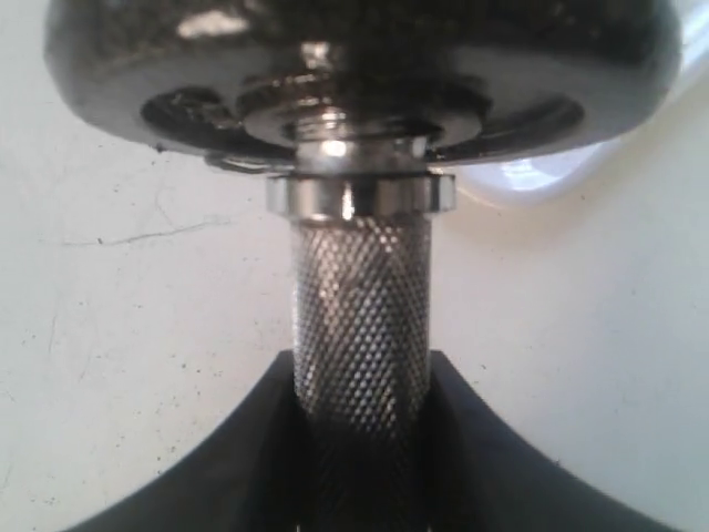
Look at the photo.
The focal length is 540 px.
**Question:** Distance of pixel (x=548, y=389) from the lens?
**Answer:** around 18.8 cm

**Question:** Pixel (x=21, y=317) is how far from the camera?
**Answer:** around 19.3 cm

**Question:** Estimate how far pixel (x=548, y=389) lies from pixel (x=367, y=239) in the physical scene.
**Answer:** around 13.3 cm

**Question:** Estimate how far pixel (x=651, y=279) lies from pixel (x=91, y=246) in the physical scene.
**Answer:** around 20.2 cm

**Question:** Which is closer to where the photo was taken from, pixel (x=367, y=239) or pixel (x=91, y=246)?
**Answer:** pixel (x=367, y=239)

**Question:** Can you tell if pixel (x=582, y=245) is closer to the camera than pixel (x=606, y=513)? (yes/no)
**Answer:** no

**Question:** I'd like the distance from the camera to pixel (x=651, y=279).
**Answer:** around 19.7 cm

**Question:** Estimate how far pixel (x=582, y=245) lies from pixel (x=606, y=513) in the physical scene.
**Answer:** around 15.2 cm

